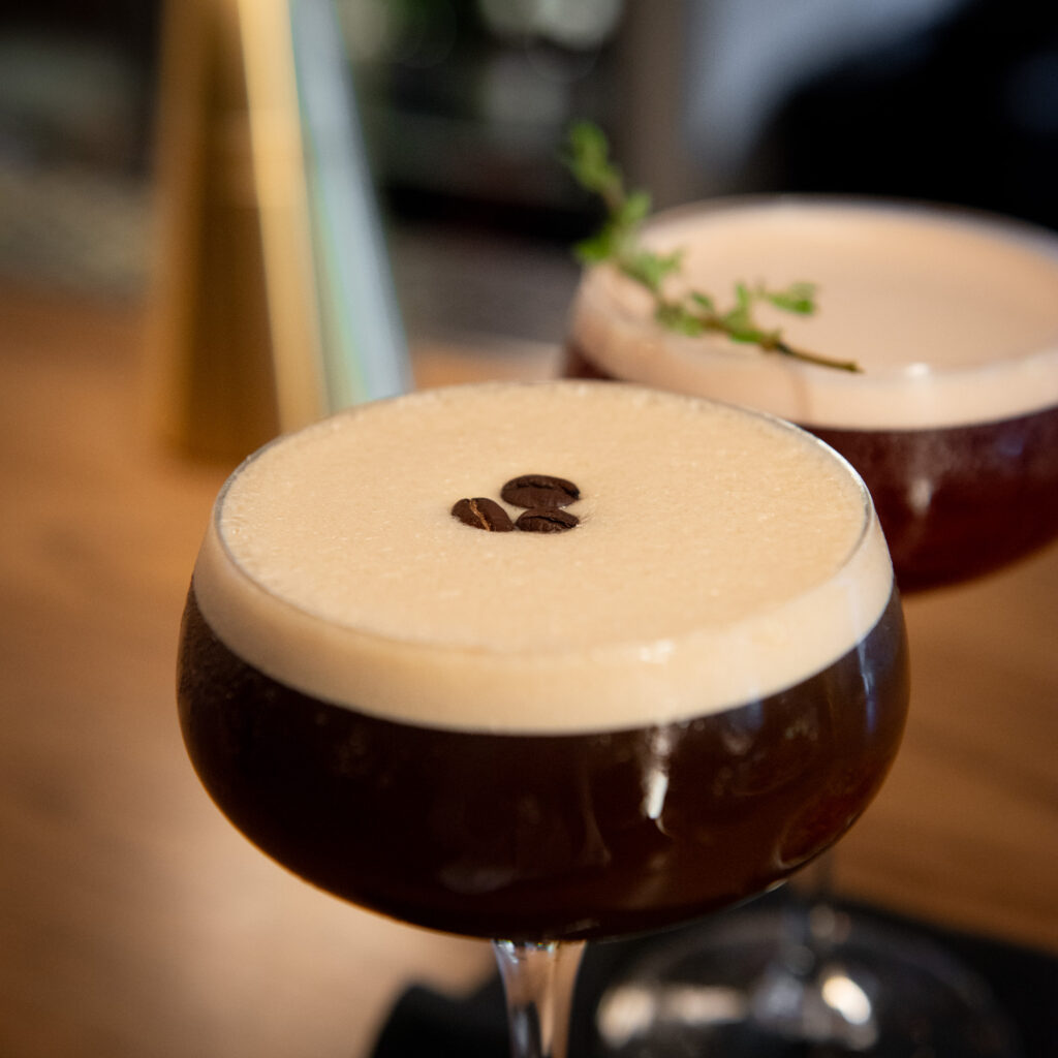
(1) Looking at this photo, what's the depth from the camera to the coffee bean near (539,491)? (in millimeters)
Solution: roughly 276mm
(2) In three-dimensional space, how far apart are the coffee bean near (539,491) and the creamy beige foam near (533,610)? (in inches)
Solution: roughly 1.2in
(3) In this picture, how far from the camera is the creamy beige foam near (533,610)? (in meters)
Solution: roughly 0.250m
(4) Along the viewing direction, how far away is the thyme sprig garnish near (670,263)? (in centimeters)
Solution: roughly 35.2cm
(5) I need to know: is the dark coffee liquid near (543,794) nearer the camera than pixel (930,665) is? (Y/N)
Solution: Y
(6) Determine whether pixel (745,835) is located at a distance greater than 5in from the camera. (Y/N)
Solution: Y
